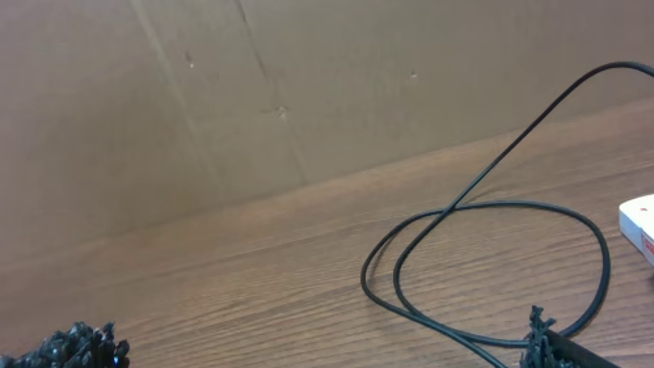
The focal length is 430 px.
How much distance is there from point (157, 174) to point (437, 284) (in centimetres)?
50.2

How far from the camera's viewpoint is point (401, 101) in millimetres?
594

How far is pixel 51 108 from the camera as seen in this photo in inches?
26.17

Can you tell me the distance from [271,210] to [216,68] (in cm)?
21.7

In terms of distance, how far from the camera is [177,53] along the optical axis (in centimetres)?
60.5

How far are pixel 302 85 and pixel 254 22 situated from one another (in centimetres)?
10.4

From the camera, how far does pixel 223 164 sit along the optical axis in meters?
0.67

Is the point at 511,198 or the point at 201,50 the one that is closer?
the point at 511,198

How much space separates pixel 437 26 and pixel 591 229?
1.033ft

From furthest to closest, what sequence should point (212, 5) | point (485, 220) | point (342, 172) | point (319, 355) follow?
point (342, 172)
point (212, 5)
point (485, 220)
point (319, 355)

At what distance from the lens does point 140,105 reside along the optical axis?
646 millimetres

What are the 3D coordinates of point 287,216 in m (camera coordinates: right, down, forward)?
(-0.054, 0.045, 0.587)

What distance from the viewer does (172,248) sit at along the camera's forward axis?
2.033ft

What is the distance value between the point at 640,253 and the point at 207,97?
1.785 ft

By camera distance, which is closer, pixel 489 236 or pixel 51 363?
pixel 51 363

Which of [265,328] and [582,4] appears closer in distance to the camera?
[265,328]

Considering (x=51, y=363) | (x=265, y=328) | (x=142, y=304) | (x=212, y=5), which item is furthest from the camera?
(x=212, y=5)

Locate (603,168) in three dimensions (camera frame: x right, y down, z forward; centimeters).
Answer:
(28.7, -1.6, 44.3)

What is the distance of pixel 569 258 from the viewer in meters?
0.35

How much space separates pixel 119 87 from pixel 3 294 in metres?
0.40

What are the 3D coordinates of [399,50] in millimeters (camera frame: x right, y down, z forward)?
(95, -176, 566)

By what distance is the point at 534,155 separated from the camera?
515 mm

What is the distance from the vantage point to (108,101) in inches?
25.54
